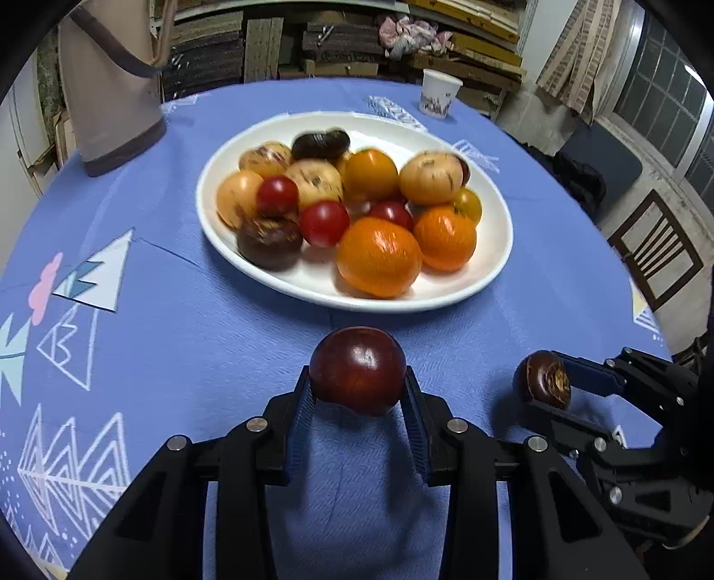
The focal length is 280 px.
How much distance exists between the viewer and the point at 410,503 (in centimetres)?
11.5

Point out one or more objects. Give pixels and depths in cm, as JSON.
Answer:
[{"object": "dark red plum", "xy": [358, 369], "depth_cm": 9.8}, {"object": "white plate", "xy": [496, 266], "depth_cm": 16.4}]

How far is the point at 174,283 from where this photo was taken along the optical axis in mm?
163

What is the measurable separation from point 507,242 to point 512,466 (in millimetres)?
166

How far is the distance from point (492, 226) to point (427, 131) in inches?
9.57

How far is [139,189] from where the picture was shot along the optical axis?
21.4 cm

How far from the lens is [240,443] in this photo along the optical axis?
69 mm

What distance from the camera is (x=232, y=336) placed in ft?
0.50

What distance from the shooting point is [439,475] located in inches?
2.56

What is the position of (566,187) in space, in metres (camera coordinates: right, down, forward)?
(0.844, -0.473, 0.799)

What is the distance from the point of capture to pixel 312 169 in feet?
0.55

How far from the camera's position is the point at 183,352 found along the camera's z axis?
0.461 feet

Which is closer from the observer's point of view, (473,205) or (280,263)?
(280,263)

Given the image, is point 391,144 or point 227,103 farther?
point 227,103

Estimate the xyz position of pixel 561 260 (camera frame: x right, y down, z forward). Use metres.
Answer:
(0.221, -0.047, 0.237)

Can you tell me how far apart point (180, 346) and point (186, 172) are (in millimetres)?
206

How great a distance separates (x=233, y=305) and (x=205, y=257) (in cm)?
5.1

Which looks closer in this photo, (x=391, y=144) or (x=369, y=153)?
(x=369, y=153)
